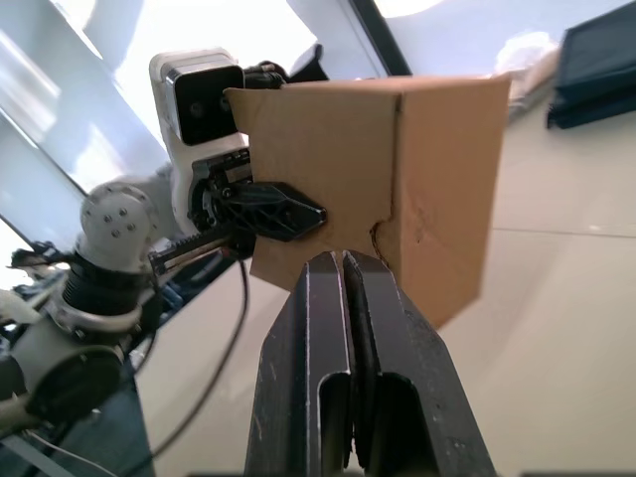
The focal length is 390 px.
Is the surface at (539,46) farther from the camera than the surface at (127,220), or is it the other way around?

surface at (539,46)

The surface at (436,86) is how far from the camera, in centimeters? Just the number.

11.4

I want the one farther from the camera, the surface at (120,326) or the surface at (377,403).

surface at (120,326)

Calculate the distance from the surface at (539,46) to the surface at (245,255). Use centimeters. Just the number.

66.1

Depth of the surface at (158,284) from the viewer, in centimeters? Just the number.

32.9

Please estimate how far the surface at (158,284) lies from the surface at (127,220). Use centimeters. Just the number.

7.5

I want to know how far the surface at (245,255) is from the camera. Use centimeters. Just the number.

22.8

